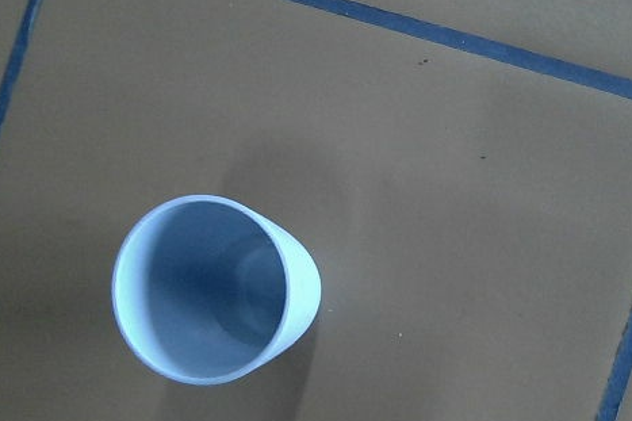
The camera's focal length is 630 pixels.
the light blue cup located at (217,289) width across = 8.1 cm.
viewer distance to the light blue cup located at (217,289) = 34.6 cm.
